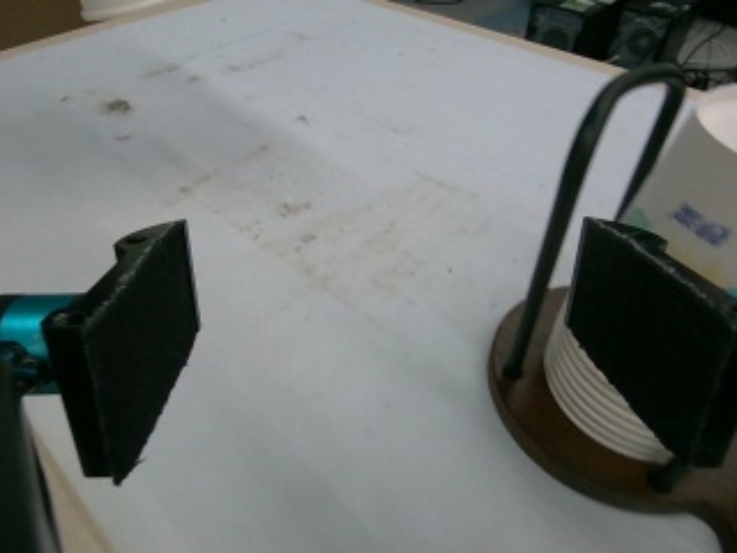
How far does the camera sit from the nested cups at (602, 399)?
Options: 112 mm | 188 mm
188 mm
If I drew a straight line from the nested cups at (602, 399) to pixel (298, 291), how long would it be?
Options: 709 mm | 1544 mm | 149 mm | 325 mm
149 mm
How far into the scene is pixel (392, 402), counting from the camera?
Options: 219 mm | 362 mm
219 mm
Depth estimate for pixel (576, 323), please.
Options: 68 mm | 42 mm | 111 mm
111 mm
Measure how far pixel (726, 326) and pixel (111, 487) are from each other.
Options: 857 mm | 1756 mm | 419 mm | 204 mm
204 mm
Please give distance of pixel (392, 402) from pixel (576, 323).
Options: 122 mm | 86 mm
122 mm
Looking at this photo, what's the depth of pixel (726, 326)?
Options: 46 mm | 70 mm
70 mm
